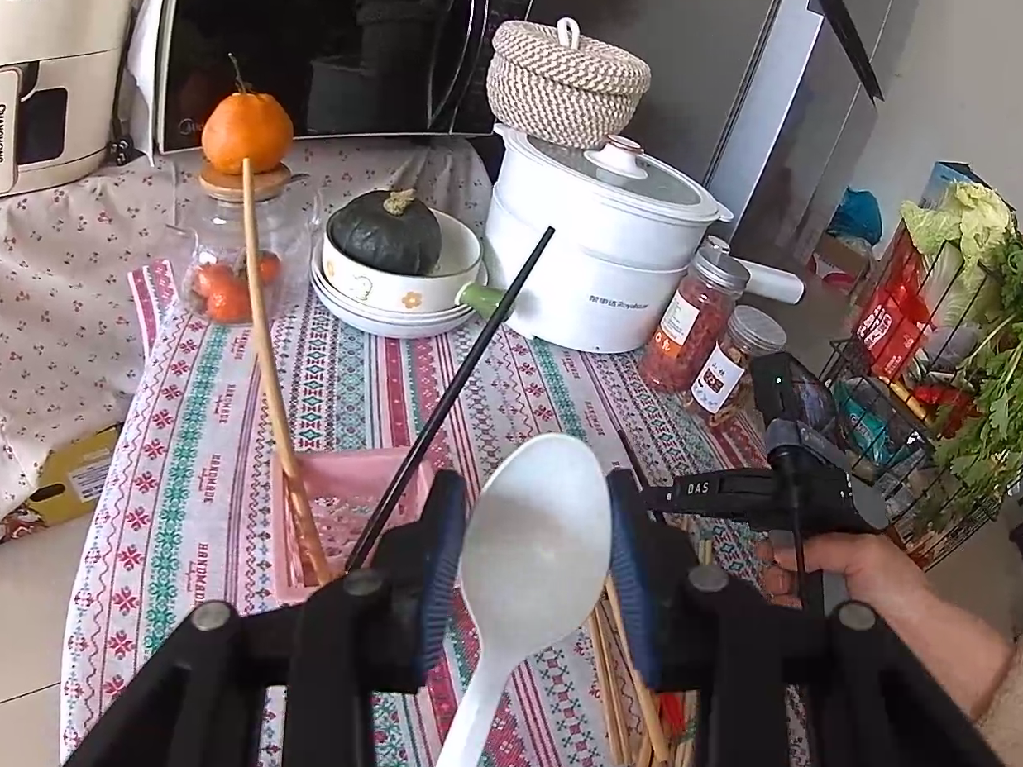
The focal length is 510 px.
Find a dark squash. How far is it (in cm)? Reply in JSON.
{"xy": [386, 231], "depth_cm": 40.4}
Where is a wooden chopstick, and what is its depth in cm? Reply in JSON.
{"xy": [298, 507], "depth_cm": 21.0}
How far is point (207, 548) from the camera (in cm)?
24.1
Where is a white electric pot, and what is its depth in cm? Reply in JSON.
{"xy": [629, 223], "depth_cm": 41.3}
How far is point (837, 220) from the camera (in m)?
2.241
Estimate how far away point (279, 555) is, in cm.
17.2
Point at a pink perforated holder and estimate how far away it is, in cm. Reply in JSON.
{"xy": [345, 484], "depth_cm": 23.0}
